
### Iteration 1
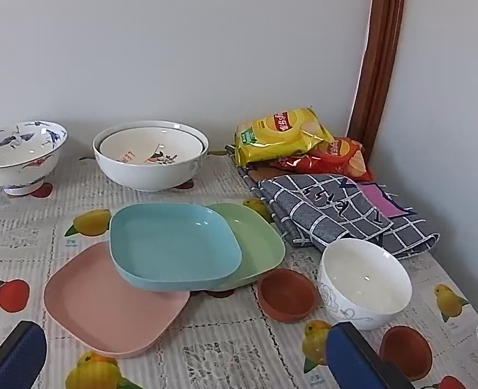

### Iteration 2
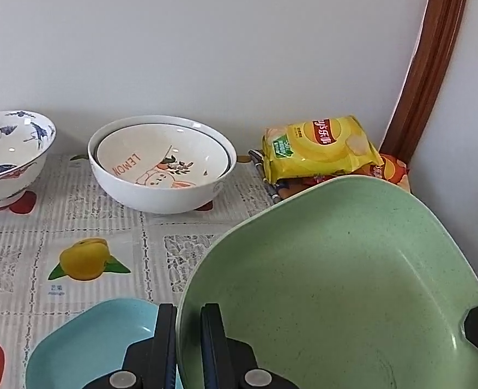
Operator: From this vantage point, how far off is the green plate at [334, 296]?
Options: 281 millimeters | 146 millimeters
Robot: 146 millimeters
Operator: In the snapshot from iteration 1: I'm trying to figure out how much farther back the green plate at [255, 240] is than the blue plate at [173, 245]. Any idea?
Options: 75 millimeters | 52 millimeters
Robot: 75 millimeters
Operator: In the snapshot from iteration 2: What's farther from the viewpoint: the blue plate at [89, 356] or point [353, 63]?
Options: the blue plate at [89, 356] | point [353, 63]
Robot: point [353, 63]
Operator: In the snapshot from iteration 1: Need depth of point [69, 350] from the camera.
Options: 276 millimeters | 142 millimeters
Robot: 276 millimeters
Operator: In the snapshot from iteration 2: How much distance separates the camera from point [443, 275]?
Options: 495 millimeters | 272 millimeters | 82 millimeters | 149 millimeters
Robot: 149 millimeters
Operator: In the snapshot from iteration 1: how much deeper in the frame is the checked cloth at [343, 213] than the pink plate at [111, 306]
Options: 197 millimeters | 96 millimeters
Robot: 197 millimeters
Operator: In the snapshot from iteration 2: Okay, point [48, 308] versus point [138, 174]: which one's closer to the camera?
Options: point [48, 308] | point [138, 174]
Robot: point [48, 308]
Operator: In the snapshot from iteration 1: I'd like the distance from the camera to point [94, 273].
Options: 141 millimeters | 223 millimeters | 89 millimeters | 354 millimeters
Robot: 354 millimeters
